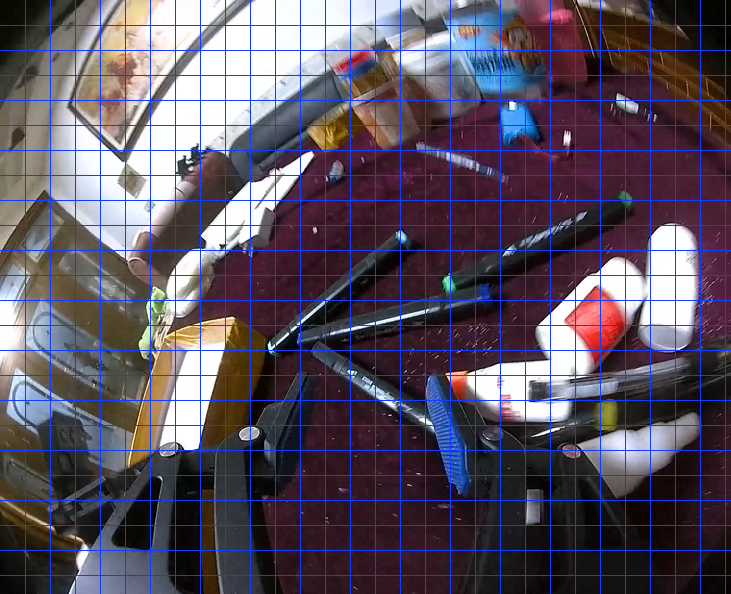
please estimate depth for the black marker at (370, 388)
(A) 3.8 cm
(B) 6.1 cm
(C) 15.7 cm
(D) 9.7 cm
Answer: C
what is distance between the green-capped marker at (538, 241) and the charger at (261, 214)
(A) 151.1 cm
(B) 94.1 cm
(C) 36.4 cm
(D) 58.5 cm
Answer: C
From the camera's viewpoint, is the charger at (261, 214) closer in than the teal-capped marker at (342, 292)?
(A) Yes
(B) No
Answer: B
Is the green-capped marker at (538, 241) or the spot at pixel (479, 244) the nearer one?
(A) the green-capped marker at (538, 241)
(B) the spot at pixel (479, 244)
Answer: A
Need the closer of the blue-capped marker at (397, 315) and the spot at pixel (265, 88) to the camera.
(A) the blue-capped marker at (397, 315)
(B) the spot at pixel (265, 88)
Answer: A
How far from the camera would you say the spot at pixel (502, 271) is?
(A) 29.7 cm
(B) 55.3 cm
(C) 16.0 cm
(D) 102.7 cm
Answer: C
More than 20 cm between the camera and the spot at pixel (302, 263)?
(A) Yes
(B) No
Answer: A
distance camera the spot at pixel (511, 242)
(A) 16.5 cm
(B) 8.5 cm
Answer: A
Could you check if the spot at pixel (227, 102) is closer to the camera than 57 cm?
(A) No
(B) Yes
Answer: A
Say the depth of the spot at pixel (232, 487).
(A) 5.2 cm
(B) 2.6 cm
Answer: A
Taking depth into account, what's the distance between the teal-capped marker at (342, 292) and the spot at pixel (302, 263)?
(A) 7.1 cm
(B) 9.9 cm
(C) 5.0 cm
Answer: B
